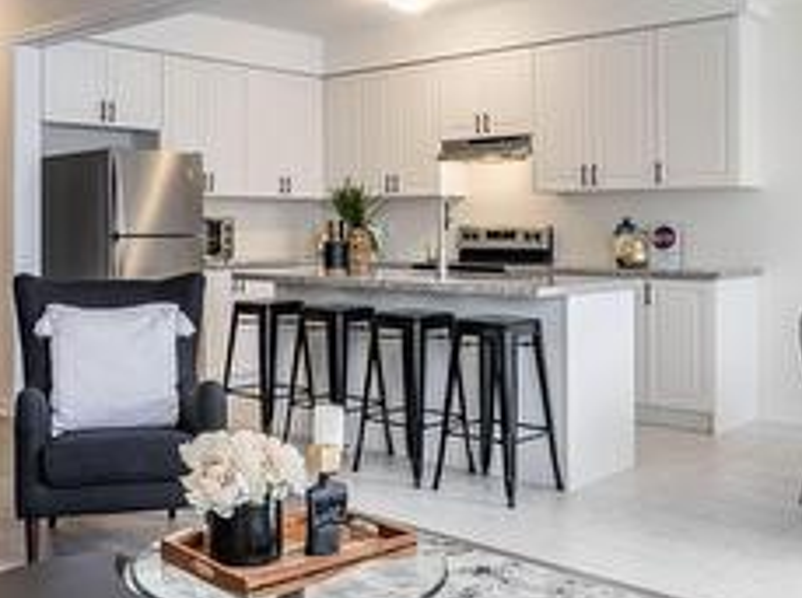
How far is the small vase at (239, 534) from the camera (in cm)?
220.9
